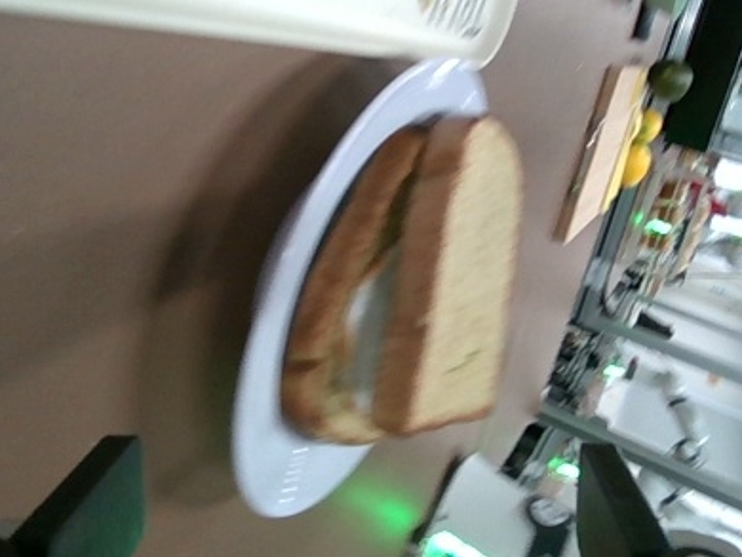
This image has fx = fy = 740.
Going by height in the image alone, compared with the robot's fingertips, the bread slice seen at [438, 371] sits higher.
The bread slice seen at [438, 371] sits 12.2 inches from the camera.
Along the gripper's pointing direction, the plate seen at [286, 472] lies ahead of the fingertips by 6.1 inches.
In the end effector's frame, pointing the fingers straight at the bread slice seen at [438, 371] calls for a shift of 0.9 inches to the right and 0.8 inches down.
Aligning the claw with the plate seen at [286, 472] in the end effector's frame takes 1.7 inches to the left and 2.8 inches down.
